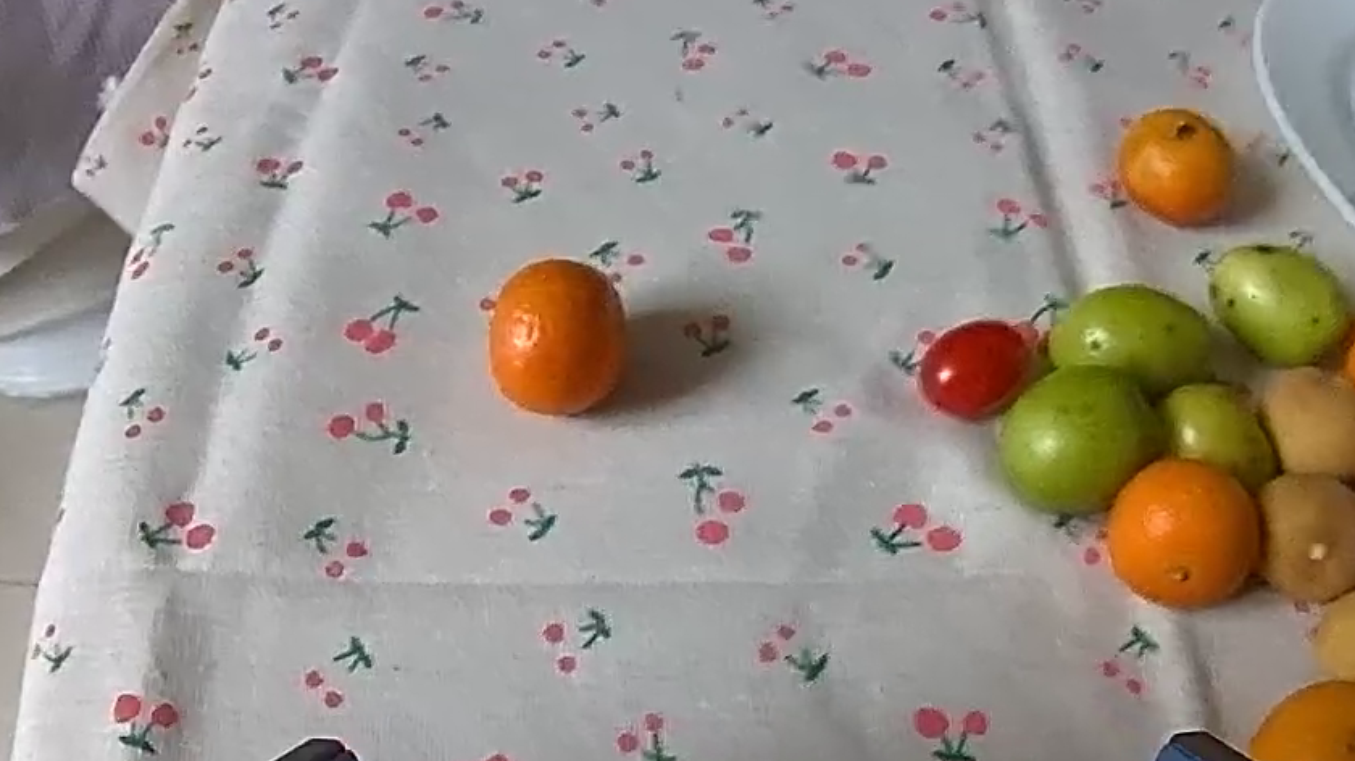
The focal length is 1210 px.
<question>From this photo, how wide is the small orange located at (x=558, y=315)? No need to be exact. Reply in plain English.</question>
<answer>roughly 3 cm</answer>
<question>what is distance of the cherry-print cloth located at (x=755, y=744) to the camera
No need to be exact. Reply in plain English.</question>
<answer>The depth is 22 cm.</answer>
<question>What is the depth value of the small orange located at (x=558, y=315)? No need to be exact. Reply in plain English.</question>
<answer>Estimated at 24 cm.</answer>
